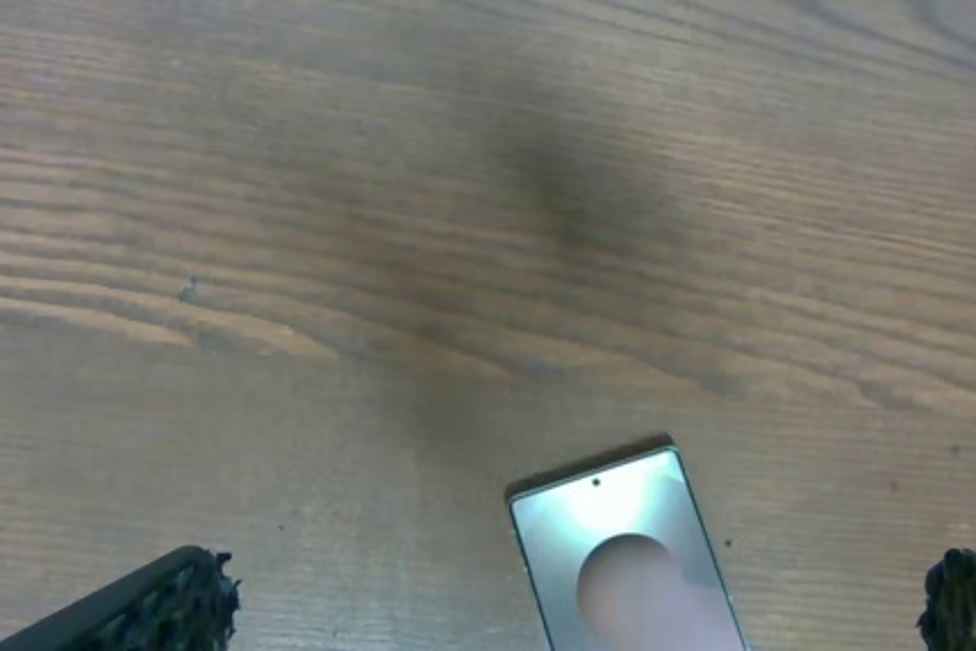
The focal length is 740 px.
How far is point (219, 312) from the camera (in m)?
0.312
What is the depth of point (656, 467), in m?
0.312
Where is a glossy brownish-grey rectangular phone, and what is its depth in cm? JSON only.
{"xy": [649, 647], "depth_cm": 29.2}
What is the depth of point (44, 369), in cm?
29.4
